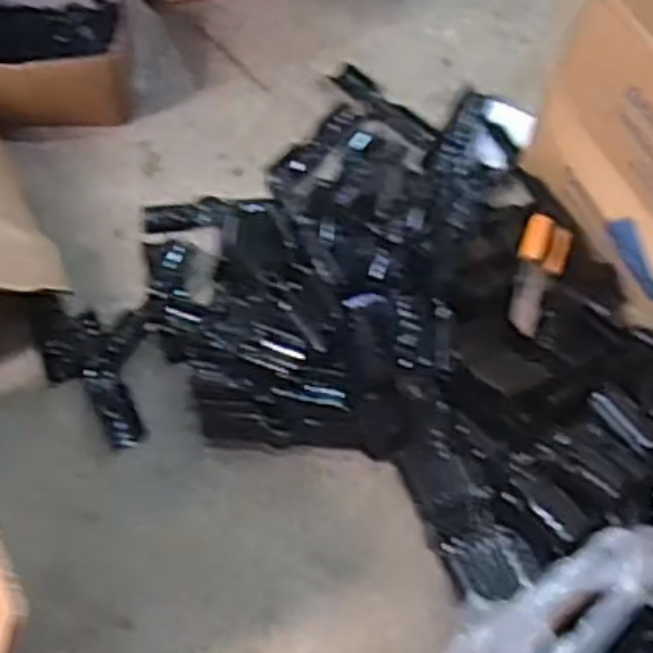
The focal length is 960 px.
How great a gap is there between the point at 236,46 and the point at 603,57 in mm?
418

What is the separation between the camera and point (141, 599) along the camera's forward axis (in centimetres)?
74.2

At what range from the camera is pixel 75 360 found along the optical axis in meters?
0.826

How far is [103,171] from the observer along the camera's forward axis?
36.49 inches

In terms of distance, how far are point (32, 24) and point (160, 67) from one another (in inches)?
6.11

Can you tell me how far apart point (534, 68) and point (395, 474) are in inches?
19.10

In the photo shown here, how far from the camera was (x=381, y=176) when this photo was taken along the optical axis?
0.939 meters

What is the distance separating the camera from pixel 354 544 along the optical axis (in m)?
0.779

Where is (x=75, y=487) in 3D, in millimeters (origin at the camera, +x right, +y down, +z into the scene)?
(-203, 129, 771)

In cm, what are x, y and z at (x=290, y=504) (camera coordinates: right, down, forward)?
(-3.0, 14.2, 78.7)

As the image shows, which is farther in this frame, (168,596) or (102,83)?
(102,83)

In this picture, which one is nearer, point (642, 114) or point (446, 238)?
point (642, 114)

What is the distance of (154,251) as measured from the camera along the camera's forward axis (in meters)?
0.883

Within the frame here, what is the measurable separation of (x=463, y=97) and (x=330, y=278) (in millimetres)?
305

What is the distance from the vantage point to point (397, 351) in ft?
2.640

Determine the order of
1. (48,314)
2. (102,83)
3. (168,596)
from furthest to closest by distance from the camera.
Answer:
(102,83), (48,314), (168,596)

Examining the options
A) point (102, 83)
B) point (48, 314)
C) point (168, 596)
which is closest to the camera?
point (168, 596)

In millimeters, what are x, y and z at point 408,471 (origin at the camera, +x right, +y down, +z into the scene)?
(63, 114, 784)

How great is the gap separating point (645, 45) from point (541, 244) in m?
0.199

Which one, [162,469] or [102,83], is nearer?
[162,469]

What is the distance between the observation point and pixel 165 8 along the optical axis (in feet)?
3.358

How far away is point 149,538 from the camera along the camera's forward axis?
759 millimetres

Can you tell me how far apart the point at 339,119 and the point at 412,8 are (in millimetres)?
207
